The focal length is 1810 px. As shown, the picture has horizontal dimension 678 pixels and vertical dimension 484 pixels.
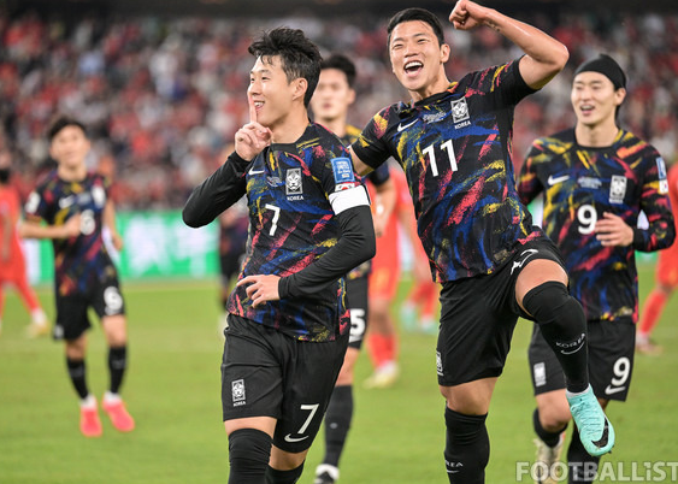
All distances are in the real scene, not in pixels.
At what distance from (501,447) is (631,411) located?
272 cm

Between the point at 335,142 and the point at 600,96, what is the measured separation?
3183 mm

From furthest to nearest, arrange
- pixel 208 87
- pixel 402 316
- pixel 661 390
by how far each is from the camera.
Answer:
pixel 208 87, pixel 402 316, pixel 661 390

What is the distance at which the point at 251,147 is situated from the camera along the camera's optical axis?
891 cm

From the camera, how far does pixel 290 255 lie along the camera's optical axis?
29.3 ft

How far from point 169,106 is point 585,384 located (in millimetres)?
47276

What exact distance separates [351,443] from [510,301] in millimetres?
6525

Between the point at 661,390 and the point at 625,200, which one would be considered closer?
the point at 625,200

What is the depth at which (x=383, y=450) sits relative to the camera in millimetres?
15167

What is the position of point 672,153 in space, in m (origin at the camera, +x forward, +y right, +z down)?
(53.28, 9.83, -2.61)

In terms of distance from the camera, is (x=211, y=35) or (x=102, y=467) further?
(x=211, y=35)

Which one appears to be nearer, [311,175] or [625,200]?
[311,175]

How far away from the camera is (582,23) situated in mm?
63360

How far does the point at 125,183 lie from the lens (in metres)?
49.4

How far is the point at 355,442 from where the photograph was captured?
15871 mm

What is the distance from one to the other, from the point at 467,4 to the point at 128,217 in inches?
1324

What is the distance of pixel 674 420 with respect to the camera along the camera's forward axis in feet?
53.5

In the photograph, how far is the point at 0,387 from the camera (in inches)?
835

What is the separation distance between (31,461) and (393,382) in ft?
23.8

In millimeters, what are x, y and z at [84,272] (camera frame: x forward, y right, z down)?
(16899, -2371, 287)

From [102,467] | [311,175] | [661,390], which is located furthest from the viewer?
[661,390]

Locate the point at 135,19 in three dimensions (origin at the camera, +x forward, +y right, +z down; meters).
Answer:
(61.63, -6.93, -7.56)

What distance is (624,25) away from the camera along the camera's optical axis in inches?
2478
